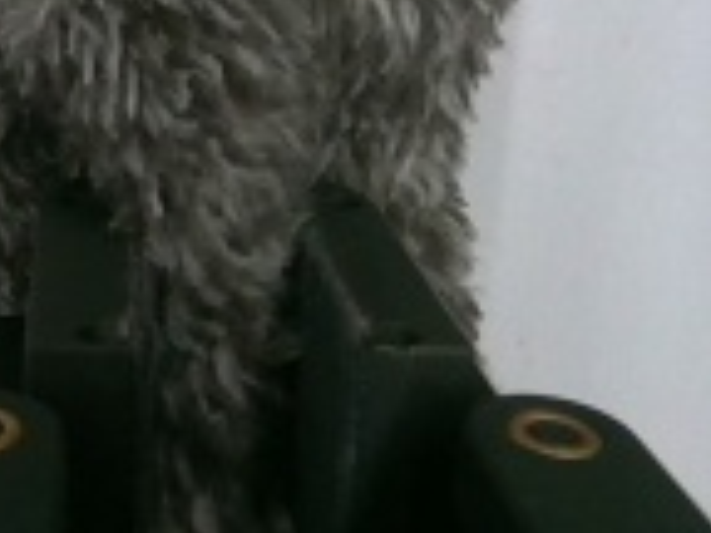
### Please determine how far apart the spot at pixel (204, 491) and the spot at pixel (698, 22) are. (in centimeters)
approximately 15.4cm

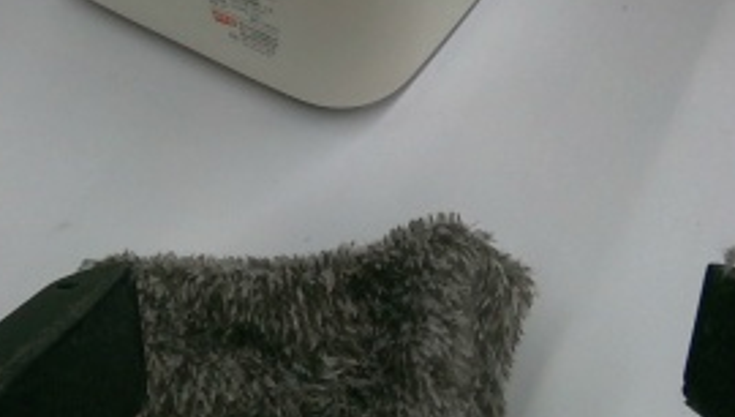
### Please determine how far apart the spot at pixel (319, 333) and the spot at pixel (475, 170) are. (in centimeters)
approximately 10.1cm

